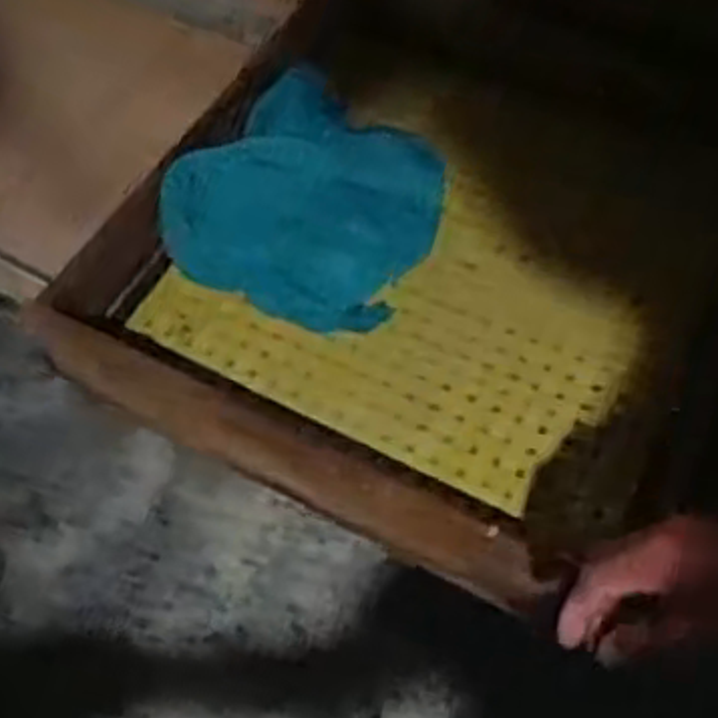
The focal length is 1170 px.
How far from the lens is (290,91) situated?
1017 millimetres

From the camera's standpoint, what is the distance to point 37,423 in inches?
68.34

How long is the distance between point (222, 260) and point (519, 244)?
0.260 m

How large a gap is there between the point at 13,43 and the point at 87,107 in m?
0.102

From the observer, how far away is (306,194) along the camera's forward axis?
100.3 cm

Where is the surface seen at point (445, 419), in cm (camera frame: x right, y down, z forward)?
(6.9, 4.7, 93.9)

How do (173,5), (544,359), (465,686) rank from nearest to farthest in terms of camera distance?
(544,359), (173,5), (465,686)

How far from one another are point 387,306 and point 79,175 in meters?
0.462

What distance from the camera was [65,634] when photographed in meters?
1.592

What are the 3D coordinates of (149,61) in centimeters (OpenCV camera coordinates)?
(-23.3, -33.2, 128.4)

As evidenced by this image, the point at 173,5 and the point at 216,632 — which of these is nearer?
the point at 173,5

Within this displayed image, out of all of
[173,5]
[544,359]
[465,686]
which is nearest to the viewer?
[544,359]

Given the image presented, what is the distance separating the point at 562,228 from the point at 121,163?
0.511 metres

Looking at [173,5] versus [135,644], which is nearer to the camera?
[173,5]

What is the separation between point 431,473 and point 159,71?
62.2cm

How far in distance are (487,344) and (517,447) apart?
0.322 ft

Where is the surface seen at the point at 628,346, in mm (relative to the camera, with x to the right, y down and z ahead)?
(227, -11, 978)

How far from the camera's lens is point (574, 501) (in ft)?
2.977

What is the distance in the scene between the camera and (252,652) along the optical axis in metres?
1.590

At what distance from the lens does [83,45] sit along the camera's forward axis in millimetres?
1248

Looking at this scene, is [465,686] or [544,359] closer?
[544,359]

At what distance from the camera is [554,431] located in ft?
3.054

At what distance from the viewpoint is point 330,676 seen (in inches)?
61.69
